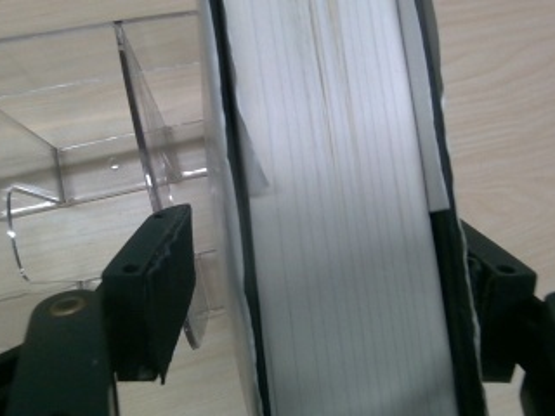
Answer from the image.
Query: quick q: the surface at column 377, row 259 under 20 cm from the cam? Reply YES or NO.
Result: YES
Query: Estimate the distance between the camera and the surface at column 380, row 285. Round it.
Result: About 8 cm
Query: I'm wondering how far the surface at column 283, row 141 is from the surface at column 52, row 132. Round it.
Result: About 25 cm
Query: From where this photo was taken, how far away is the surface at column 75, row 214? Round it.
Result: About 26 cm
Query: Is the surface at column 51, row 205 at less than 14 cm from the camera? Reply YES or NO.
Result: NO
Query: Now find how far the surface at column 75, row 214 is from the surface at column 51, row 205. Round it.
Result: About 2 cm
